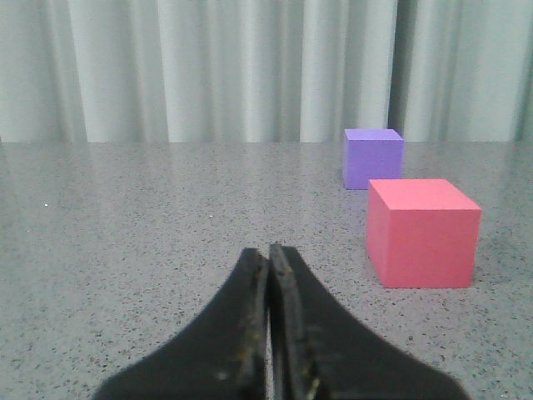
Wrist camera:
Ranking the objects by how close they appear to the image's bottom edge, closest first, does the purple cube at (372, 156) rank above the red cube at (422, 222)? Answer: no
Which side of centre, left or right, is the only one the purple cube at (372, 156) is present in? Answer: right
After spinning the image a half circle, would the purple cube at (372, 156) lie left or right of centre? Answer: left
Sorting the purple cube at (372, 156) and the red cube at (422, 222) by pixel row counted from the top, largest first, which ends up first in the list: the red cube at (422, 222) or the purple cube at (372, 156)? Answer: the red cube
